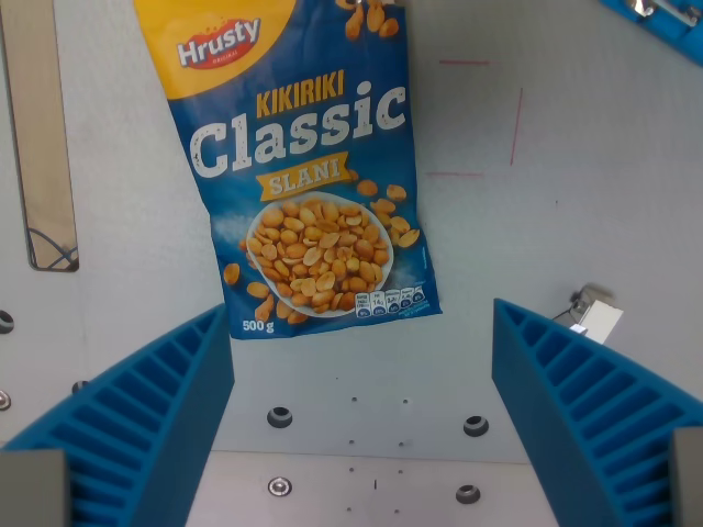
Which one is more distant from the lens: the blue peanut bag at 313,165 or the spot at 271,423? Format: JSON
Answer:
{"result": "spot at 271,423"}
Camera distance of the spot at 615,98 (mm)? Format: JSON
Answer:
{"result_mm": 396}
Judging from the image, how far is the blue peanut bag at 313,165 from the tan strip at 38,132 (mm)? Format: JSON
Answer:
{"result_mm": 168}
